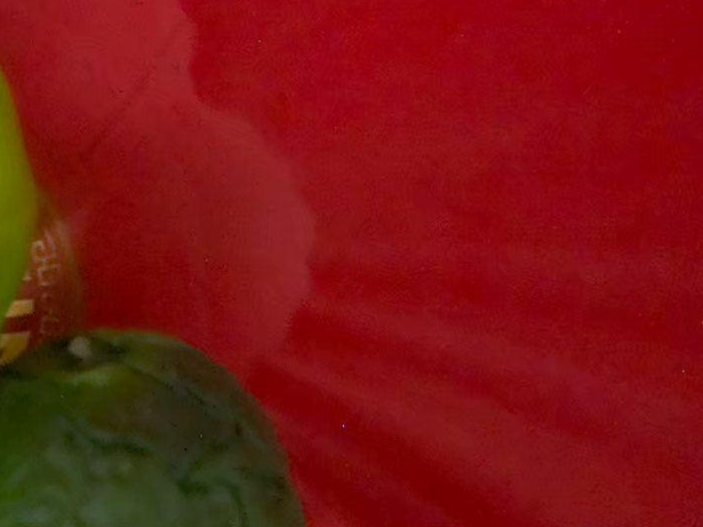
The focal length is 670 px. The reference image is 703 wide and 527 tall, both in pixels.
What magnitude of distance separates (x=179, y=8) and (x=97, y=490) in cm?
6.6

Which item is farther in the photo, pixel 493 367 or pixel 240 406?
pixel 493 367

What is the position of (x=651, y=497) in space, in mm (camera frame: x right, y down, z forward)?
(31, 25, 94)

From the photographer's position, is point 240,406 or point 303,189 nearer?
point 240,406

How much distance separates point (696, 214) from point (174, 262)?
0.066 meters

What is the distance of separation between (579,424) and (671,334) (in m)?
0.015

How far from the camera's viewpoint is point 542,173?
0.092m

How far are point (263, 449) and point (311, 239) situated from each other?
0.038m

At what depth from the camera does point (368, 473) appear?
113 millimetres

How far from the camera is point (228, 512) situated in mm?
72

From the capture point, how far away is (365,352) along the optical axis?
0.365 ft

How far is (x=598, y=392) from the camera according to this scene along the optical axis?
9.6 centimetres

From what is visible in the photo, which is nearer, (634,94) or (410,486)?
(634,94)

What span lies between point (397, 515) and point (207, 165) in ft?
0.189

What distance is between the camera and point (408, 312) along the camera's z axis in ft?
0.352

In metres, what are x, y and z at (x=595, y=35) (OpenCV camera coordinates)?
(0.023, -0.022, 0.081)

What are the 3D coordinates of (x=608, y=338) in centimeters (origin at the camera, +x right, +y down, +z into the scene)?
(2.8, 0.8, 9.5)

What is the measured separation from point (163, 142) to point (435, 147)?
0.129 ft

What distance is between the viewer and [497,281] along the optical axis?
0.100 m

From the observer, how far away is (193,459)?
7.2 centimetres

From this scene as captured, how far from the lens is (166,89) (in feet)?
0.329
